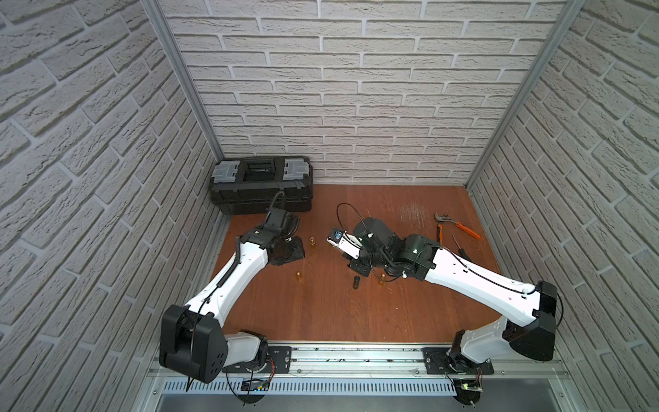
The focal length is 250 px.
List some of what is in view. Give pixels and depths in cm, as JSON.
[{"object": "black plastic toolbox", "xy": [247, 184], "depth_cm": 99.0}, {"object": "orange handled pliers", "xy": [444, 218], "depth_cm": 108.7}]
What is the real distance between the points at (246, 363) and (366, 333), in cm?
36.6
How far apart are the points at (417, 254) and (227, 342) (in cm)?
38.6
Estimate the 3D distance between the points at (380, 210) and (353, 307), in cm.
45.2
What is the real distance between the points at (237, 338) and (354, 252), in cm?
33.3
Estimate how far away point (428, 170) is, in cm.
121.1
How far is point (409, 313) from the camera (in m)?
0.85
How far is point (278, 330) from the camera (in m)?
0.82
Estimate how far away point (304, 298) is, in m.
0.88
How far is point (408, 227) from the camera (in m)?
1.08
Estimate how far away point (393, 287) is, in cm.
90.6
